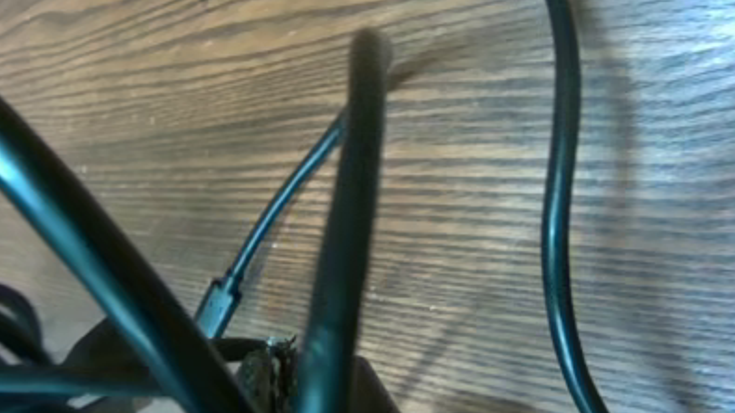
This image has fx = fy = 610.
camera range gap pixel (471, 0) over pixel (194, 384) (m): 0.090
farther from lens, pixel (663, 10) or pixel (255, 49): pixel (255, 49)
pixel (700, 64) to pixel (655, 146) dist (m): 0.019
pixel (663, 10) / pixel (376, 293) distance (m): 0.108
